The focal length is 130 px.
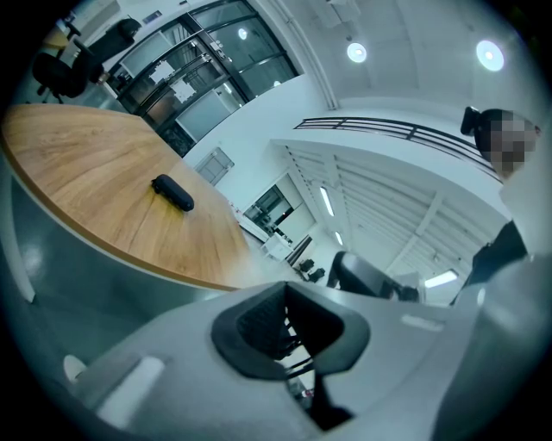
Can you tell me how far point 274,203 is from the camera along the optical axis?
4.325 metres

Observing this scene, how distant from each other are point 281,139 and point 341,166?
4.739 feet

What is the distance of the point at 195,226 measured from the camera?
37.6cm

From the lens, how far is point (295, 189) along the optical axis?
172.47 inches

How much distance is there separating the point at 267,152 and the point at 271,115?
930 millimetres

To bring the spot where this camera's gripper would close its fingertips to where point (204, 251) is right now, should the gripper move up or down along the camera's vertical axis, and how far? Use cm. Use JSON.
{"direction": "down", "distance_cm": 4.4}

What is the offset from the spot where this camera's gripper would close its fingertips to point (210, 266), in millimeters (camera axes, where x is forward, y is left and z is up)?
(194, 195, -75)

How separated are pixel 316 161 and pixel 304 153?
38.1cm

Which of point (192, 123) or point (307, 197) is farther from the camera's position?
point (307, 197)

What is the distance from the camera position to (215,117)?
2.442 m

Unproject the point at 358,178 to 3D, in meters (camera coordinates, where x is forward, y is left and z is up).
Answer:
(2.029, -1.345, 0.688)

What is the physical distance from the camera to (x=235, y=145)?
2702mm

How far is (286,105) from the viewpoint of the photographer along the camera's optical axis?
2661 mm

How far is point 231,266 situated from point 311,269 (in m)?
5.164

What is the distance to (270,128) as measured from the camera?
282.0 centimetres

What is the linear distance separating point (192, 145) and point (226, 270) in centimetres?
344.1

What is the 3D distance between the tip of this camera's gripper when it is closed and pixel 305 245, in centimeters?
542.1

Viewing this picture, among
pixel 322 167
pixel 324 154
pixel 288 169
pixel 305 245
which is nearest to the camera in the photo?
pixel 324 154

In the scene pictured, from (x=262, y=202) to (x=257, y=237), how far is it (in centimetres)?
115.5

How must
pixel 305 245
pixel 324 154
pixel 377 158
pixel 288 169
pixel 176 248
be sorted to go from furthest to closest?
pixel 305 245 > pixel 288 169 > pixel 324 154 > pixel 377 158 > pixel 176 248

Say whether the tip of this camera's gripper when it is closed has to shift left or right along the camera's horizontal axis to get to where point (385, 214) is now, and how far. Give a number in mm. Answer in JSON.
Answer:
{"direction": "right", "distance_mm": 1887}

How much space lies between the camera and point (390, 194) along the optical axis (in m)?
1.648

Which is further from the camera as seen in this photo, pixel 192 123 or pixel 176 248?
pixel 192 123

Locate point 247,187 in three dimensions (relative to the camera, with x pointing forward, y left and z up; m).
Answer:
(3.317, 0.904, 0.812)

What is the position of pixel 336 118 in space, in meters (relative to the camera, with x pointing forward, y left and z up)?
(2.252, -1.184, 2.136)

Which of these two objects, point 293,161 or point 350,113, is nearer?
point 350,113

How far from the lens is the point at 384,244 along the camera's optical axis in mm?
2556
